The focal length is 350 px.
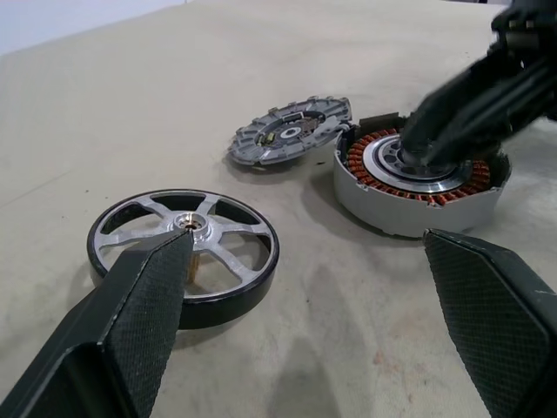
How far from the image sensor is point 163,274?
7.9 centimetres

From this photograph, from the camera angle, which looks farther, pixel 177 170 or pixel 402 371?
pixel 177 170

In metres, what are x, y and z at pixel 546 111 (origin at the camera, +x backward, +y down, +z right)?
(-0.158, -0.047, 0.127)

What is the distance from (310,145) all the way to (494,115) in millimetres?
100

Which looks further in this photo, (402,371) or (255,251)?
(255,251)

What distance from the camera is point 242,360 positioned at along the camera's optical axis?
0.431 ft

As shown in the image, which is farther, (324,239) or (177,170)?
(177,170)

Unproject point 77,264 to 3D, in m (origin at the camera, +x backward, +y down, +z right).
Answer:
(-0.171, 0.027, -0.100)

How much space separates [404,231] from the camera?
0.572 ft

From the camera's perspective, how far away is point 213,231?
0.501ft

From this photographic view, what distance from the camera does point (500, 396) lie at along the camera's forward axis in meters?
0.07

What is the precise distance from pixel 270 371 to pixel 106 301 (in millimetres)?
84

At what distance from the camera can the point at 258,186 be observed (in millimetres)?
211

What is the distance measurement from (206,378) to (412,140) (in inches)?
5.91

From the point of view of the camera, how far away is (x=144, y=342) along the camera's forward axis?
0.07 meters

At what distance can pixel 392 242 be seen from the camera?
172 mm

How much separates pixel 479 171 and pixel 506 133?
0.03 metres
